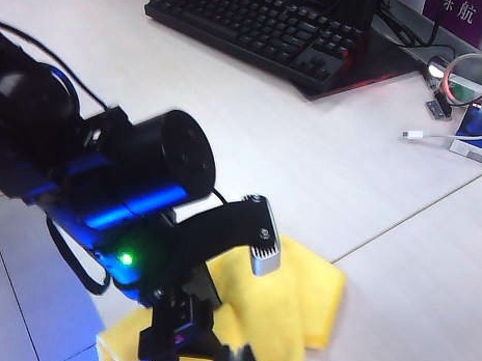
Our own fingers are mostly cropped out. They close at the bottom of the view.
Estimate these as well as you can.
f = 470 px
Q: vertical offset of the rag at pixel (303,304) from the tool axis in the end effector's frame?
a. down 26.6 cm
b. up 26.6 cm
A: a
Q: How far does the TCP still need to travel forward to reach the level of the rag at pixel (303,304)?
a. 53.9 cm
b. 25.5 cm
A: b
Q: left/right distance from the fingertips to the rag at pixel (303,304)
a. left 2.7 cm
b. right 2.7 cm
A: b
